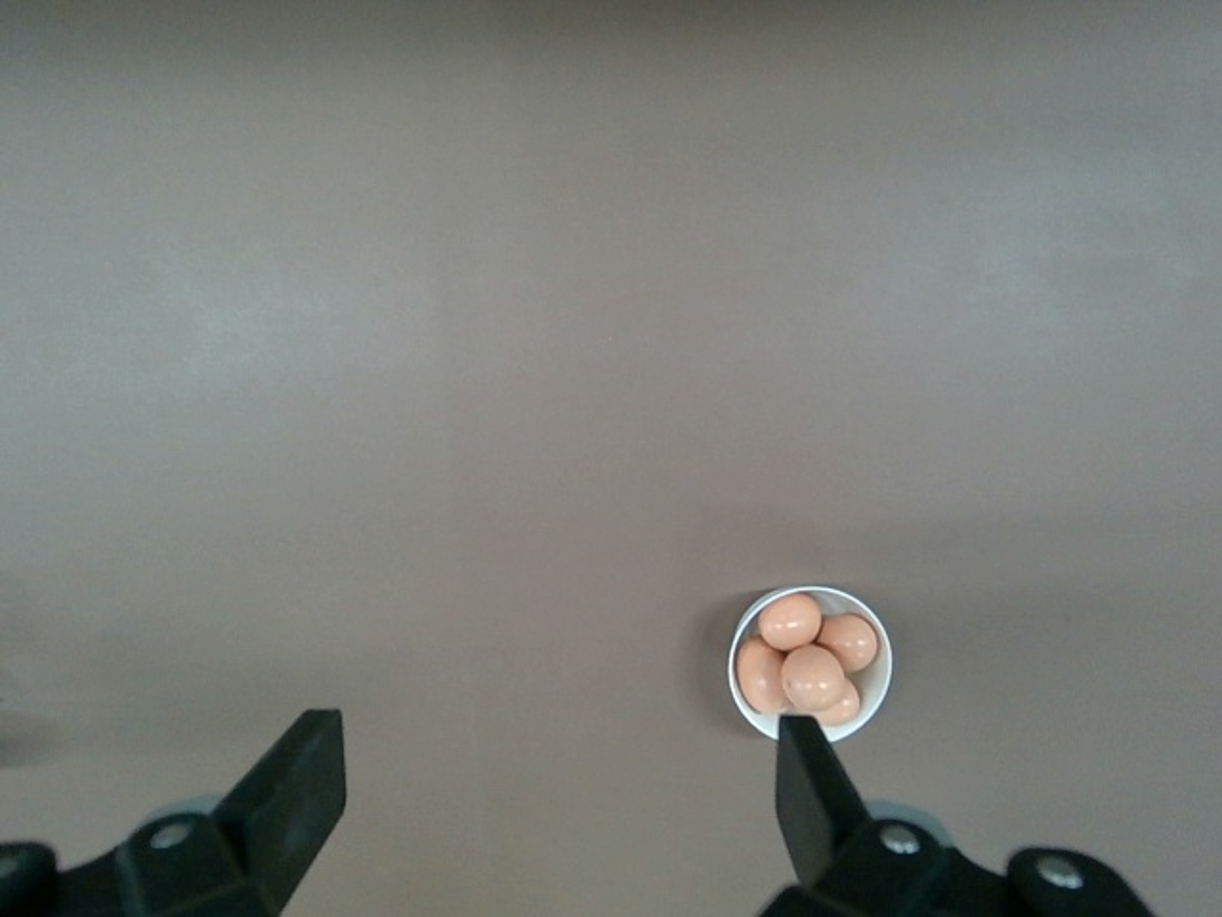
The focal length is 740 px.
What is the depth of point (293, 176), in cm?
52.9
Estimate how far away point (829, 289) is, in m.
0.54
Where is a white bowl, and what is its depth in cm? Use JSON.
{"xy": [871, 682], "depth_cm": 53.0}
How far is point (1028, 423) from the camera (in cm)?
55.0
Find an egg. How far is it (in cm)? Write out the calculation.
Position in the image: (791, 619)
Edge pixels: (762, 637), (820, 608)
Apparent size = sqrt((820 - 762)**2 + (637 - 608)**2) = 65 px
True size ~ 4.7 cm
Depth = focal length * true size / apparent size = 740 * 4.7 / 65 = 53.5 cm
